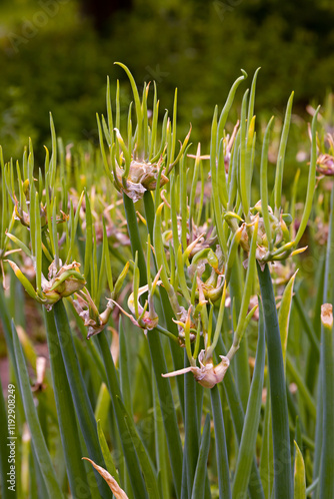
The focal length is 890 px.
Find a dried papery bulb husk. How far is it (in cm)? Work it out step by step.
Position in the image: (205, 371)
Opposite edges: (161, 374), (228, 367)
Size in pixels = √((228 - 161)² + (374 - 367)²) = 67 px
Actual size ≈ 5.2 cm
Depth = focal length · actual size / size in pixels = 890 · 5.2 / 67 = 69.1 cm
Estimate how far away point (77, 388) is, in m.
0.802
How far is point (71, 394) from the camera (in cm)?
81.2
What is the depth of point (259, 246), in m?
0.688
